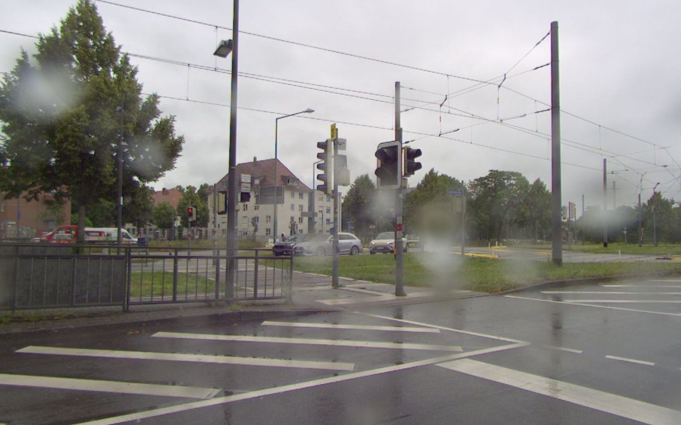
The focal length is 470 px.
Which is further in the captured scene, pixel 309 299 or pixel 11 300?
pixel 309 299

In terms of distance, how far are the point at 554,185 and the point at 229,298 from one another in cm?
1346

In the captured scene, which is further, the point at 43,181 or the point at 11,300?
the point at 43,181

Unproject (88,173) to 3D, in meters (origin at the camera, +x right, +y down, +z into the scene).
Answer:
(-15.68, -2.36, 28.61)

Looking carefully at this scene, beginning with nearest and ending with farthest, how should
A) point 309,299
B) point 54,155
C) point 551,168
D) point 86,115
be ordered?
point 309,299 → point 551,168 → point 86,115 → point 54,155

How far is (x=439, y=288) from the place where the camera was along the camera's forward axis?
1093cm

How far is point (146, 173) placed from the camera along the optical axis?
28978 mm

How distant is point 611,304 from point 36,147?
28.4 m

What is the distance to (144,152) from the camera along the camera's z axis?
29.2 m

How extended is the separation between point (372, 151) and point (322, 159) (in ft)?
8.17

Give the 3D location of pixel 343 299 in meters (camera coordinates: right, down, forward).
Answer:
(0.06, 1.61, 9.02)

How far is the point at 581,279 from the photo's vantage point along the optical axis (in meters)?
12.3

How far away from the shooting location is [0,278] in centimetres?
607

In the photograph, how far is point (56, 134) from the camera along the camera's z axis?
23.9 meters

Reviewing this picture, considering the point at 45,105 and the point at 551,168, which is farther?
the point at 45,105

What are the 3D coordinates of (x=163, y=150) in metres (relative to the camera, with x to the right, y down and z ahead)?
(-11.12, -3.73, 29.16)

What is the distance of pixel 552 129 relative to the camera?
17.2 meters

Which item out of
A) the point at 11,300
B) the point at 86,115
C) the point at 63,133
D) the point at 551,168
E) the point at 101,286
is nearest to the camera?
the point at 11,300

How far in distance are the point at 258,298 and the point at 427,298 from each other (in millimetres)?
3366

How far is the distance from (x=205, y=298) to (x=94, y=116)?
21.2 meters

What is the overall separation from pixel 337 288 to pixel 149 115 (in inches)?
920

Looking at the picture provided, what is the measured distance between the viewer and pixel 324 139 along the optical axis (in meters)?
12.0

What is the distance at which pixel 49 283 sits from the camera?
252 inches
